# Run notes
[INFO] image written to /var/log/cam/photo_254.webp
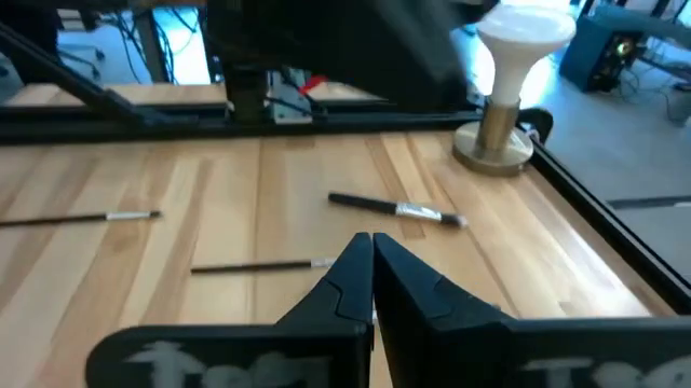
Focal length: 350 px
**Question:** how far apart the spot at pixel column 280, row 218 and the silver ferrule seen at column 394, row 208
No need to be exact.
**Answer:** As the crow flies, the spot at pixel column 280, row 218 to the silver ferrule seen at column 394, row 208 is 118 millimetres.

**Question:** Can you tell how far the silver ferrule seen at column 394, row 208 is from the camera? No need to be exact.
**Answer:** The distance from the camera to the silver ferrule seen at column 394, row 208 is 365 millimetres.

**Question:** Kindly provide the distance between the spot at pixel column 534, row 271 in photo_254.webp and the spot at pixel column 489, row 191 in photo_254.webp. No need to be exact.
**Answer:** The Euclidean distance from the spot at pixel column 534, row 271 in photo_254.webp to the spot at pixel column 489, row 191 in photo_254.webp measures 117 millimetres.

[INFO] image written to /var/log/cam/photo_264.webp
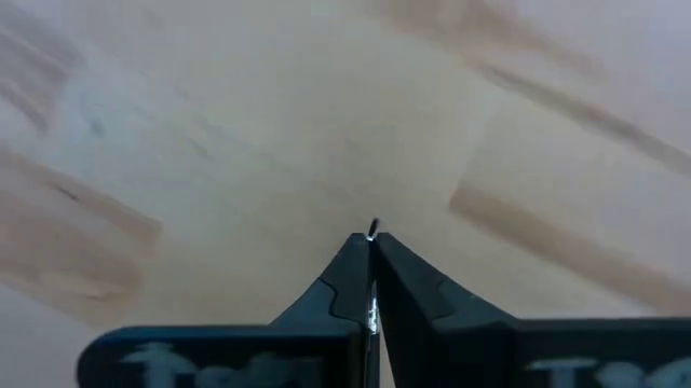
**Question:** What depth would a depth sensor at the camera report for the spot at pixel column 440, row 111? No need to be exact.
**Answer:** From the viewpoint of this photo, the spot at pixel column 440, row 111 is 107 millimetres away.

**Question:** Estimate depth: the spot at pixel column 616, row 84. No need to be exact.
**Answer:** Seen from the camera, the spot at pixel column 616, row 84 lies at a depth of 104 millimetres.

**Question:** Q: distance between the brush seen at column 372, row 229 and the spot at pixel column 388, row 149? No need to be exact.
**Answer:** The distance of the brush seen at column 372, row 229 from the spot at pixel column 388, row 149 is about 26 millimetres.

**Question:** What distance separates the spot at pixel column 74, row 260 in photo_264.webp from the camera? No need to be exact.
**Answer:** Seen from the camera, the spot at pixel column 74, row 260 in photo_264.webp lies at a depth of 117 millimetres.

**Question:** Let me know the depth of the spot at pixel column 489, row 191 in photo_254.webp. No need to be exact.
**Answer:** The spot at pixel column 489, row 191 in photo_254.webp appears at a camera distance of 409 millimetres.

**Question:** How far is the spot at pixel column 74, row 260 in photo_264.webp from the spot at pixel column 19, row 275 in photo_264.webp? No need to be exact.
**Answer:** The straight-line distance between the spot at pixel column 74, row 260 in photo_264.webp and the spot at pixel column 19, row 275 in photo_264.webp is 21 millimetres.

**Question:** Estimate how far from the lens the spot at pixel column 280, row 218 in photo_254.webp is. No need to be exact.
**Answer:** From where the picture was taken, the spot at pixel column 280, row 218 in photo_254.webp is about 357 millimetres away.

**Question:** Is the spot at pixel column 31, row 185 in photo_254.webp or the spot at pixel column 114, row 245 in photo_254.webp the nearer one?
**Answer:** Between the spot at pixel column 114, row 245 in photo_254.webp and the spot at pixel column 31, row 185 in photo_254.webp, the nearer to the camera turns out to be the spot at pixel column 114, row 245 in photo_254.webp.

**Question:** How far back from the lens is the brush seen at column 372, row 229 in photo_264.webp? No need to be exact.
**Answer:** The estimated depth of the brush seen at column 372, row 229 in photo_264.webp from the camera is 112 millimetres.

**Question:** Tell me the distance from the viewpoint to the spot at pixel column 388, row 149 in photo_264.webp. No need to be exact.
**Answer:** Relative to the camera, the spot at pixel column 388, row 149 in photo_264.webp sits at a depth of 109 millimetres.

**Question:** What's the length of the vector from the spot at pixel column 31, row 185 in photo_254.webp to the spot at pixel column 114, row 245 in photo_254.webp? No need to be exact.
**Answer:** A straight line from the spot at pixel column 31, row 185 in photo_254.webp to the spot at pixel column 114, row 245 in photo_254.webp would be 151 millimetres long.

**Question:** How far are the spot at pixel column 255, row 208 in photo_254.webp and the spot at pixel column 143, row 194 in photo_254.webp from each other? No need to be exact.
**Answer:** The distance separating the spot at pixel column 255, row 208 in photo_254.webp and the spot at pixel column 143, row 194 in photo_254.webp is roughly 122 millimetres.

